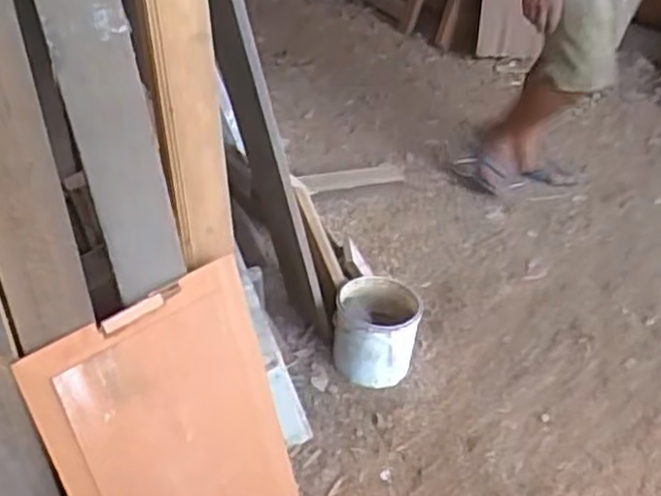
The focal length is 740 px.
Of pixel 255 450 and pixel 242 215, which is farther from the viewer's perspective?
pixel 242 215

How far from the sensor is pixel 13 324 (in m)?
0.954

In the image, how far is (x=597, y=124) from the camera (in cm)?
268.3

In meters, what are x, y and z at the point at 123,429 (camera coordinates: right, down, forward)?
(-0.310, 0.273, 1.078)

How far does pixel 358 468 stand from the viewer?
1.497m

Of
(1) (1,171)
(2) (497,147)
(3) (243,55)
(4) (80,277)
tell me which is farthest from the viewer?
(2) (497,147)

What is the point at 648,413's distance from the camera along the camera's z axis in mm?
1679

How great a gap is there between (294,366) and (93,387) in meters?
0.738

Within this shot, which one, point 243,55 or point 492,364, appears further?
point 492,364

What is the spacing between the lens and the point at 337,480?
1.473 meters

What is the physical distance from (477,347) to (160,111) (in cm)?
108.6

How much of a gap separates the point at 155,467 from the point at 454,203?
1.453m

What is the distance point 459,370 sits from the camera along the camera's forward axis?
174.4 cm

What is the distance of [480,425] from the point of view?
5.294 feet

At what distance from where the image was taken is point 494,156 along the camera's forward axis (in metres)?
2.374

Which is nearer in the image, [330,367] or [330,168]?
[330,367]

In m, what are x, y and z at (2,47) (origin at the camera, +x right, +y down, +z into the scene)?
(-0.373, -0.229, 0.800)

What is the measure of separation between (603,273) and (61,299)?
153.0 cm

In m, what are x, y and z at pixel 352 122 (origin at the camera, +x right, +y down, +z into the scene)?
(0.070, -0.449, 2.679)

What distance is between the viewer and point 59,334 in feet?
3.258

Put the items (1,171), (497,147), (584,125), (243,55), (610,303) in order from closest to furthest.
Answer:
(1,171)
(243,55)
(610,303)
(497,147)
(584,125)

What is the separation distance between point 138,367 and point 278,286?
97.7cm

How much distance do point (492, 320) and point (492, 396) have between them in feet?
0.855
